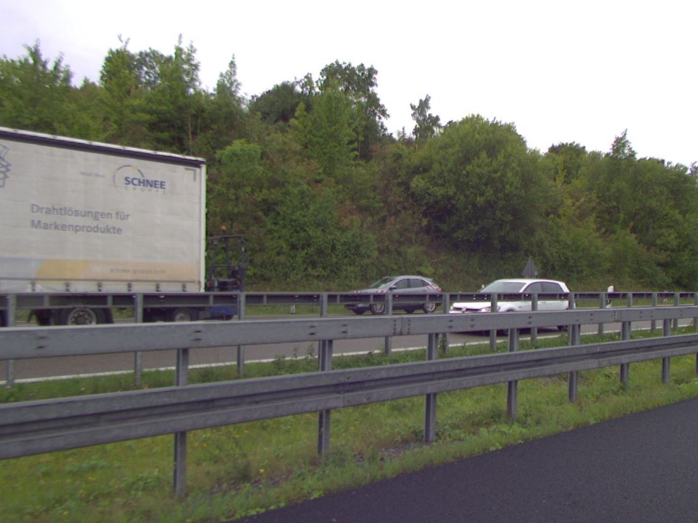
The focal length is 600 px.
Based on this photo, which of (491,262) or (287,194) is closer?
(287,194)

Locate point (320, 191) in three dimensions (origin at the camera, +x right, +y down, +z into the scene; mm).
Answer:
(-1540, -3771, 33795)

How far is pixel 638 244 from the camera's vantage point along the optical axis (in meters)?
49.1

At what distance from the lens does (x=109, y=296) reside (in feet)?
24.5

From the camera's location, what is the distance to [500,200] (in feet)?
126

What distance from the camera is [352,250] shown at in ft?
111

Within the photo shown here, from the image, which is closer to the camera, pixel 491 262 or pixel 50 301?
pixel 50 301

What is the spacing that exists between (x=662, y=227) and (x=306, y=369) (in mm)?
53381

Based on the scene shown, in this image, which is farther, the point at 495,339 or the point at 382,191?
the point at 382,191

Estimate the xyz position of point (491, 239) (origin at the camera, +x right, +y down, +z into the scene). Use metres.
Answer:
(10.57, -1.54, 43.79)

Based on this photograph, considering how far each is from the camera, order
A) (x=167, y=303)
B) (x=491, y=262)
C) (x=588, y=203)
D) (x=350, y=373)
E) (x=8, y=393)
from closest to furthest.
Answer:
1. (x=8, y=393)
2. (x=167, y=303)
3. (x=350, y=373)
4. (x=491, y=262)
5. (x=588, y=203)

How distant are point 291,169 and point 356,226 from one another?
15.3ft

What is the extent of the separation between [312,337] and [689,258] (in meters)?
58.7

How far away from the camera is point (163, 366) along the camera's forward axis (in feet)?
29.4

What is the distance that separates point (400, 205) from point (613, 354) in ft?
115

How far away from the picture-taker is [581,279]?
1776 inches

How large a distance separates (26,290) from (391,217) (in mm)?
29698

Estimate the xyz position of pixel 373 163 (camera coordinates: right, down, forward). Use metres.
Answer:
(1.63, -6.10, 38.88)

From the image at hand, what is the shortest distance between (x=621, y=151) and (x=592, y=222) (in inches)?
518

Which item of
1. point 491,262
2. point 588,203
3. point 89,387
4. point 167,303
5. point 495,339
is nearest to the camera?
point 89,387

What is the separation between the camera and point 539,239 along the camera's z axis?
142 ft

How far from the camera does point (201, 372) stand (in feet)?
26.3

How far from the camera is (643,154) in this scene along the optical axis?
58.4 m
